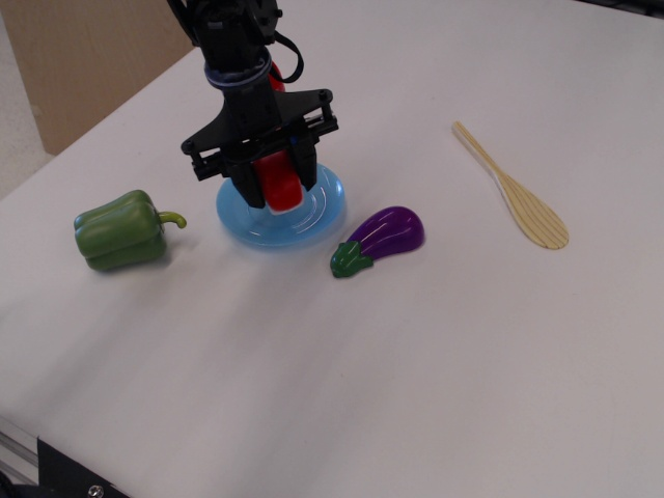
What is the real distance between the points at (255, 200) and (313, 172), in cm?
4.5
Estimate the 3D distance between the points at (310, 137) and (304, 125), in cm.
1.0
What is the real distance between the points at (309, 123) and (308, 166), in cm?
3.0
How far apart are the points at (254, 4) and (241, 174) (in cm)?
11.9
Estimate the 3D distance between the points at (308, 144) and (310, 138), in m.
0.005
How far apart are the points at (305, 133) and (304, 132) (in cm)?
0.1
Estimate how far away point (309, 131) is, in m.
0.416
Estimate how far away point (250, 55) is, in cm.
35.4
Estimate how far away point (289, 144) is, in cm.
42.1
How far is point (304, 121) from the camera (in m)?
0.417
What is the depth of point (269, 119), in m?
0.397
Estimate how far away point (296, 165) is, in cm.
45.7
